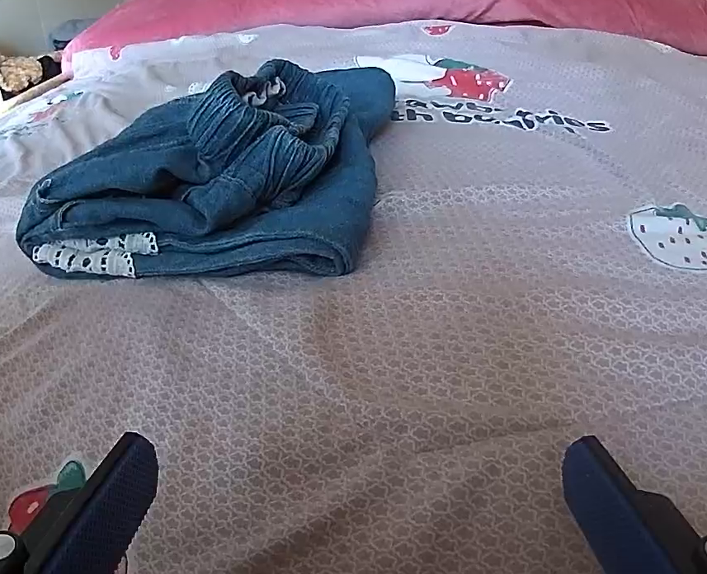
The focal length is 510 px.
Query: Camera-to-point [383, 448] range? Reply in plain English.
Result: Around 13.3 cm.
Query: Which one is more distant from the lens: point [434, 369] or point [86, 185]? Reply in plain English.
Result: I think point [86, 185].
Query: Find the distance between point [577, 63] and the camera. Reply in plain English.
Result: 43.0 cm or so.
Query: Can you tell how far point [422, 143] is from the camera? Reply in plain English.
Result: 30.7 cm from the camera.
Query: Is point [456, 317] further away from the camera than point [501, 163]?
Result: No.
